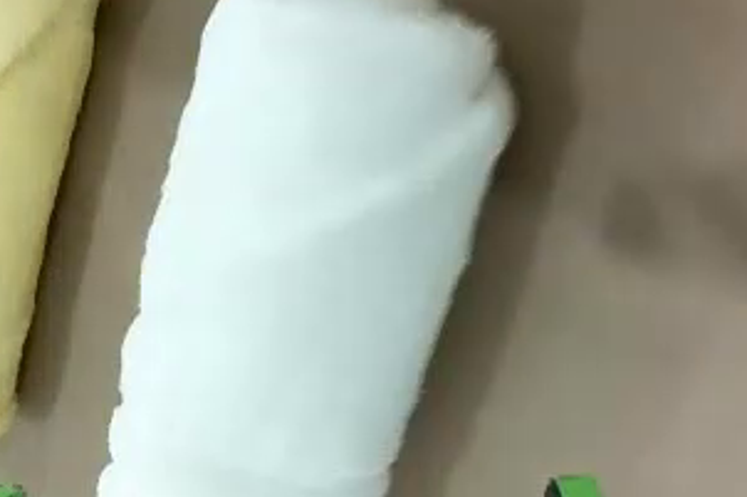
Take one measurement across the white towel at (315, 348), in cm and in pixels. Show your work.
True span ≈ 8.0 cm
Edges: (140, 301), (424, 378)
Apparent span = √((424 - 140)² + (378 - 301)²) = 294 px
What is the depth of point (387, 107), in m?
0.209
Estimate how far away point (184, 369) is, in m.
0.233
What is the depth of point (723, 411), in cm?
21.9
